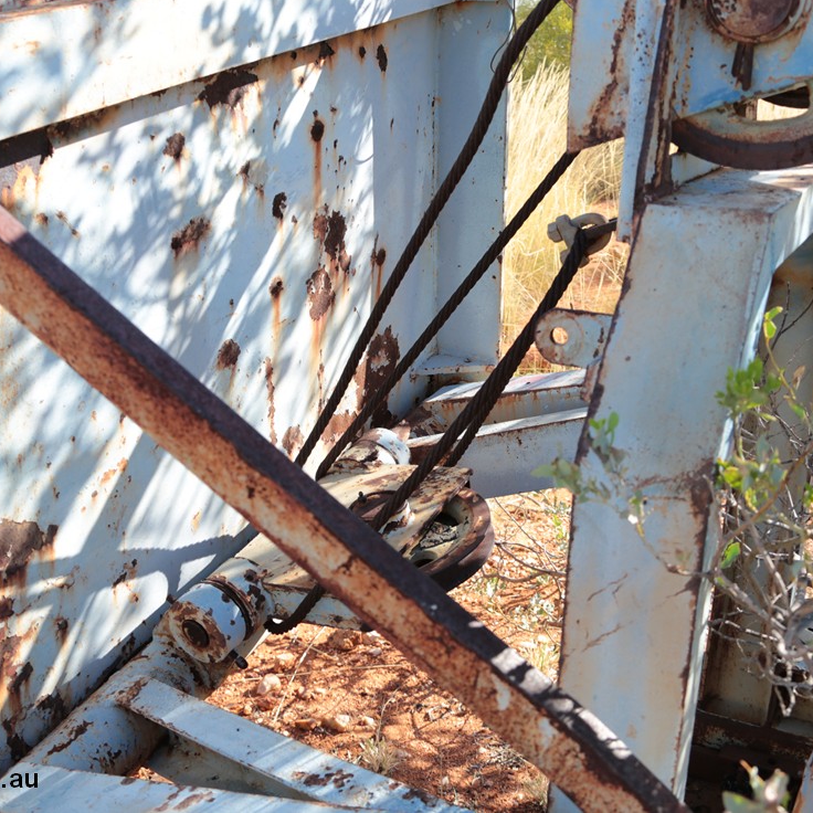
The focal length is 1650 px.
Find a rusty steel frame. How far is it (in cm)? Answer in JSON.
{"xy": [690, 424], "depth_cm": 233.7}
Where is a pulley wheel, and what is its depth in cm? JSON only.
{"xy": [809, 127], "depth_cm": 236.6}
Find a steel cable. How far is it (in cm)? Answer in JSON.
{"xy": [440, 201], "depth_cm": 323.9}
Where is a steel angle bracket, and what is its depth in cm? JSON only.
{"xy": [210, 433], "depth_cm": 202.9}
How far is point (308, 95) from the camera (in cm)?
355.3
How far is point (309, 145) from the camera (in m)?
3.595
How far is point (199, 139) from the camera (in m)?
3.166
